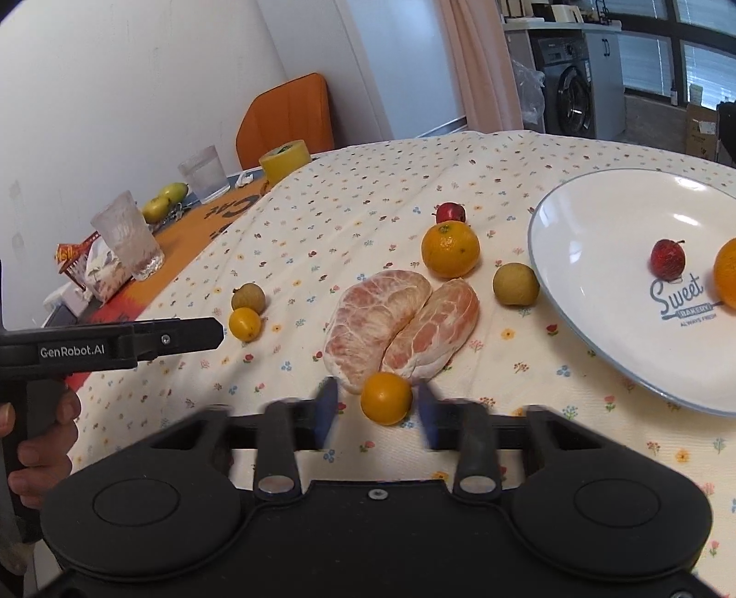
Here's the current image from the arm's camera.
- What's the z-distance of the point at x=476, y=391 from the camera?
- 16 cm
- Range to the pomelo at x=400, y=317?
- 20 cm
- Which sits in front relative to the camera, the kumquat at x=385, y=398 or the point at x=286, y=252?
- the kumquat at x=385, y=398
